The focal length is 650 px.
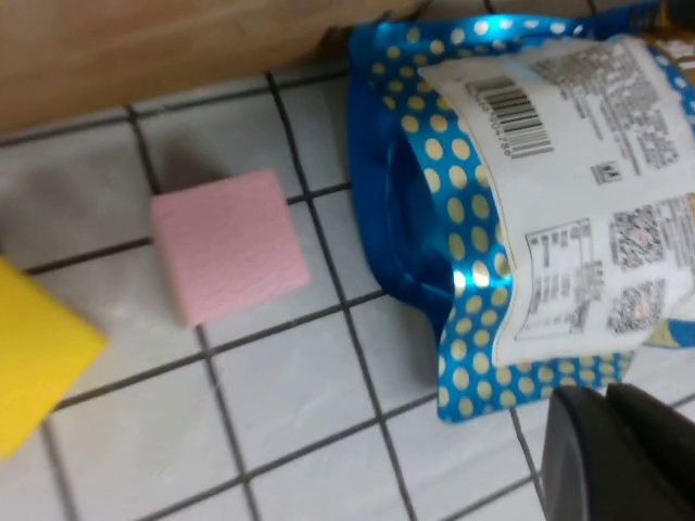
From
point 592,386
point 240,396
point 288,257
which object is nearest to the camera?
point 288,257

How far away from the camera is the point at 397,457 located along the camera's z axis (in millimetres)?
222

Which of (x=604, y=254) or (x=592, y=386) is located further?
(x=592, y=386)

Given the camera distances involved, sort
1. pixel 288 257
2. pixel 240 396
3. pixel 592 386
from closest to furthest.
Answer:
pixel 288 257 < pixel 240 396 < pixel 592 386

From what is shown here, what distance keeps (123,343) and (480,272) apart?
110 mm

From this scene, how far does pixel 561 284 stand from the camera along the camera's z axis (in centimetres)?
20.0

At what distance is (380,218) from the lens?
23.0 centimetres

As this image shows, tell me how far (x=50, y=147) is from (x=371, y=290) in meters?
0.113

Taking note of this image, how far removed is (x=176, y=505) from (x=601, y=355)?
0.153m

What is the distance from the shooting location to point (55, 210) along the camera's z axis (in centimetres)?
20.1

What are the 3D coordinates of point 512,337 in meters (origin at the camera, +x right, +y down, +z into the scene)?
(0.054, 0.022, 0.211)

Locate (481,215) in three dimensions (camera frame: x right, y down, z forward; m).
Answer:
(0.040, -0.015, 0.191)

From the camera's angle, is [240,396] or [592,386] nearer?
[240,396]

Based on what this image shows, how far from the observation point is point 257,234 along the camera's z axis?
7.27 inches

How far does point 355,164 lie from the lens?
23.2 cm

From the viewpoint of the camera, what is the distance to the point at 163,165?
21.4 centimetres

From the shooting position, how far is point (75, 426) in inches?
7.60

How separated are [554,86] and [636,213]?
0.048 meters

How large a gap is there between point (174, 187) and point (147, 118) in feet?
0.079

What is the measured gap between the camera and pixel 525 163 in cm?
19.6

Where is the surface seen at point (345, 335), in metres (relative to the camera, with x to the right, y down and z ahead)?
(0.001, 0.023, 0.223)

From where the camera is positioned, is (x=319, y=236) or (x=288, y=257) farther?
(x=319, y=236)
